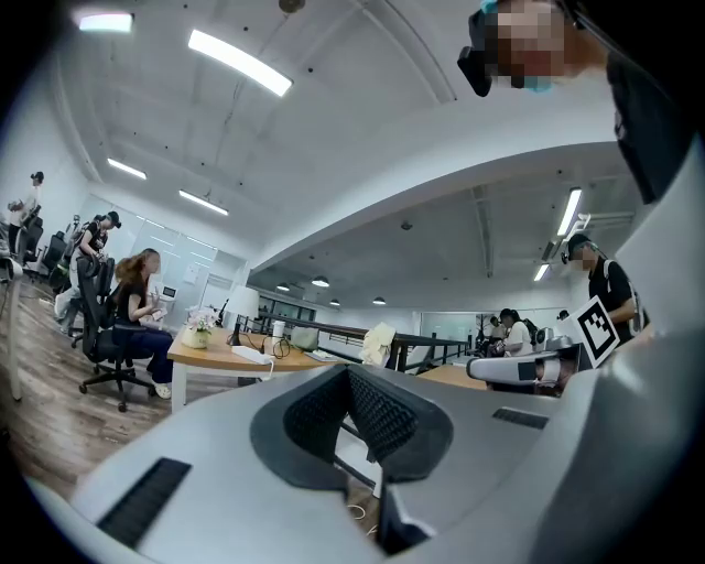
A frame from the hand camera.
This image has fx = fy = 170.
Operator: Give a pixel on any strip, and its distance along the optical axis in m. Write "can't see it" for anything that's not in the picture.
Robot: x=251, y=354, 0.70 meters
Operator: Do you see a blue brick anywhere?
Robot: no
